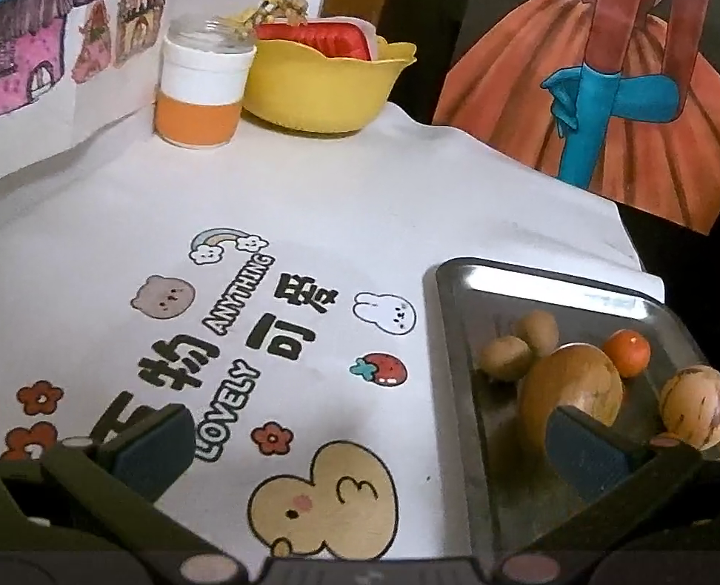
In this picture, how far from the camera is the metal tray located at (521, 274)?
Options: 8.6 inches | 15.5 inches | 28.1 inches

15.5 inches

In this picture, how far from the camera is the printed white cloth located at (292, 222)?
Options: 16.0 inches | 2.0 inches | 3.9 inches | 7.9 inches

16.0 inches

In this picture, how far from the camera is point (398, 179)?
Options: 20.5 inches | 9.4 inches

20.5 inches

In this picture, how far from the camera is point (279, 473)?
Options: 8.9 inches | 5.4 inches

8.9 inches

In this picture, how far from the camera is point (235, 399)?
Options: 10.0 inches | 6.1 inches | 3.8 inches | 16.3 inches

10.0 inches

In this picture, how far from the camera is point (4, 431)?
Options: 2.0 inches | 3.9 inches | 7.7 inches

7.7 inches

